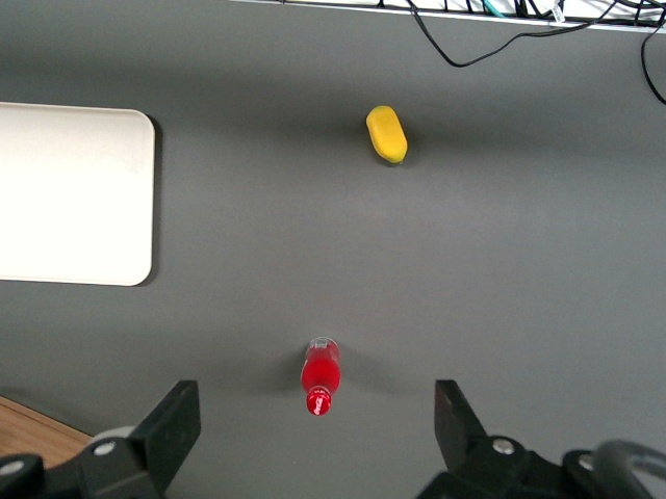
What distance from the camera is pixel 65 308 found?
0.62 metres

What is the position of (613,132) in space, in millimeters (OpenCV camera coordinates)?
(437, -187, 630)

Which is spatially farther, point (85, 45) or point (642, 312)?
point (642, 312)

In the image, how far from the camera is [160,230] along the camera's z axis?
62.0cm

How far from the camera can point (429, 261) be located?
2.080ft

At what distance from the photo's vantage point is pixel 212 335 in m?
0.63

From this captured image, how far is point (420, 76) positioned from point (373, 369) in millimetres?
467

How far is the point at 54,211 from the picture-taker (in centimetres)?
61.3

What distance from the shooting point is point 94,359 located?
0.63m

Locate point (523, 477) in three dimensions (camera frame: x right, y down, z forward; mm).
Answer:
(41, 50, 87)

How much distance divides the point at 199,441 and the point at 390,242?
444 mm

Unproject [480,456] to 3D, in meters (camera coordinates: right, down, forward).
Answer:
(0.033, 0.048, 0.091)

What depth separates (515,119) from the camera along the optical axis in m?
0.62

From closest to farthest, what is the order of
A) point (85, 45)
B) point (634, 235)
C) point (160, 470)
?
1. point (160, 470)
2. point (85, 45)
3. point (634, 235)

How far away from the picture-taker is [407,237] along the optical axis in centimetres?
63.1

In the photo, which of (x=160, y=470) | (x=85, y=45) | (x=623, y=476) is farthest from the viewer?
(x=85, y=45)

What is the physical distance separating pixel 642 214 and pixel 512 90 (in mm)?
291

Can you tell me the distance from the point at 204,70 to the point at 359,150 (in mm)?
266

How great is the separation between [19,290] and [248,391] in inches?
15.37

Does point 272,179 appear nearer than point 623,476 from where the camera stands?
No

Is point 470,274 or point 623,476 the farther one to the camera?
point 470,274

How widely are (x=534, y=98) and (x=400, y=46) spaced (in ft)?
0.74

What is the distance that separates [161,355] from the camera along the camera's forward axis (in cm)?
63.2
